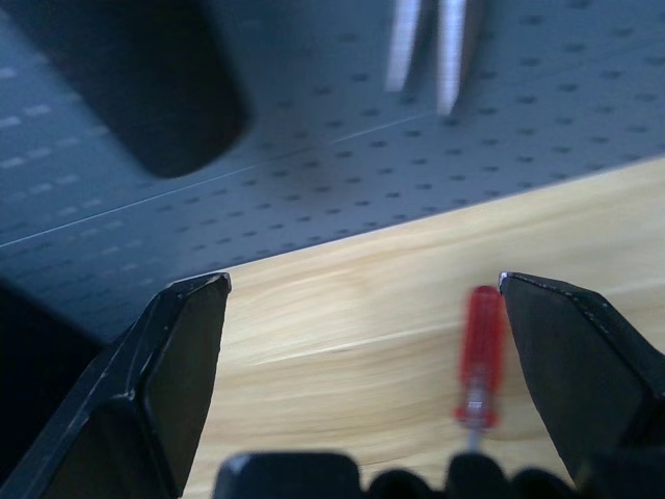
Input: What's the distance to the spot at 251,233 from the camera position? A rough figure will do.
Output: about 13 in
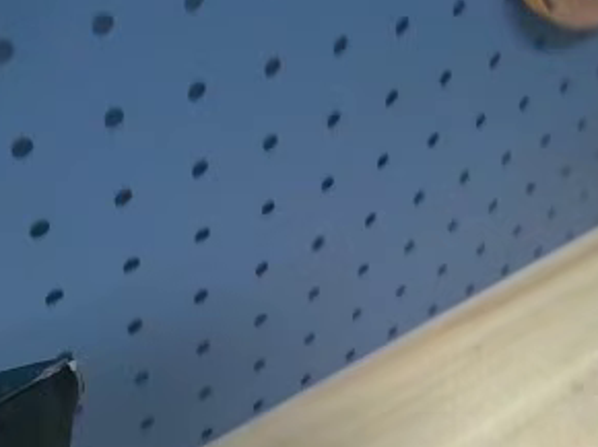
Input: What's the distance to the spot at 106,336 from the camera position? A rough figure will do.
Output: about 10 in
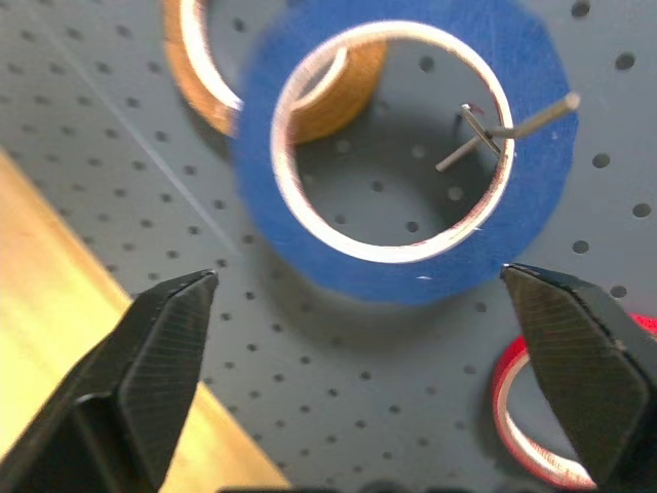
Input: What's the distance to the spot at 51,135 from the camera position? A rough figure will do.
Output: about 9 in
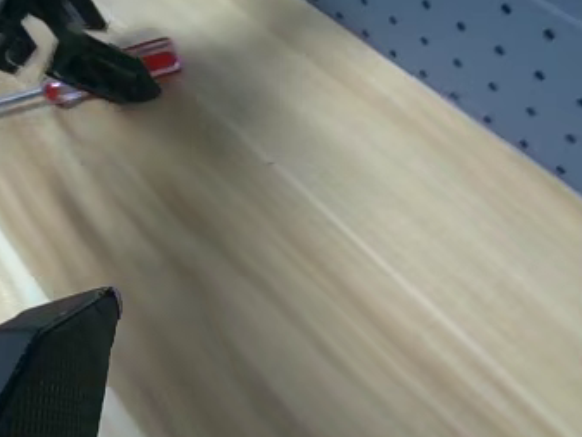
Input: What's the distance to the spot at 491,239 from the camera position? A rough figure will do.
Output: about 13 in
